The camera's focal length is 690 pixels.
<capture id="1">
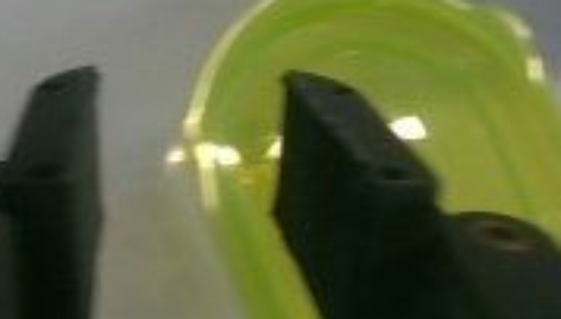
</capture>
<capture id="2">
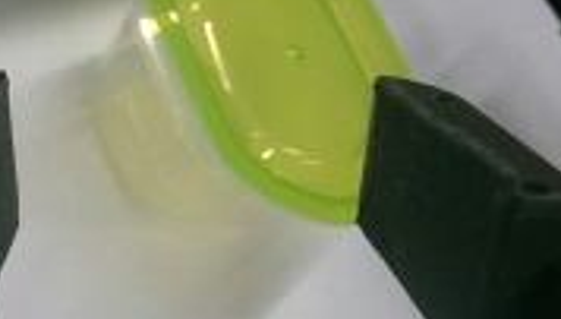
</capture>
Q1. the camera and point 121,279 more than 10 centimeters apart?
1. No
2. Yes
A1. 2

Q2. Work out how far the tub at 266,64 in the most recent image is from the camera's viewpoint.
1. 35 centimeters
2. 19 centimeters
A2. 2

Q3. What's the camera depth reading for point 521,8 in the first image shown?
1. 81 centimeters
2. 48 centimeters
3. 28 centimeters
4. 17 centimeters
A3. 3

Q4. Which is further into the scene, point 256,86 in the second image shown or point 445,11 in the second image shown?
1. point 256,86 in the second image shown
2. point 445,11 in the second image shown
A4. 2

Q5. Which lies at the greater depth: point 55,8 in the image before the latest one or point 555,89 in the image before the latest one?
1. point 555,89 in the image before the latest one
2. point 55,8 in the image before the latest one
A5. 1

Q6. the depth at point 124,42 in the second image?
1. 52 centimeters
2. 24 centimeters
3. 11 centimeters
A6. 2

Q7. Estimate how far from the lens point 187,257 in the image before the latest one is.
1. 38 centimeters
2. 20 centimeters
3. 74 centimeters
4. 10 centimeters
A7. 2

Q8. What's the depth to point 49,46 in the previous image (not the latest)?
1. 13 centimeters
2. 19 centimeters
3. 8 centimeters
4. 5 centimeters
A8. 2

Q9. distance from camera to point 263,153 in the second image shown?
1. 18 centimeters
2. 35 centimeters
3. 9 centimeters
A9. 1

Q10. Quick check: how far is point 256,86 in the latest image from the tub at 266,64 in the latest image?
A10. 1 centimeter

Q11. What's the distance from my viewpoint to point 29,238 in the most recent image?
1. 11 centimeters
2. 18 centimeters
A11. 2

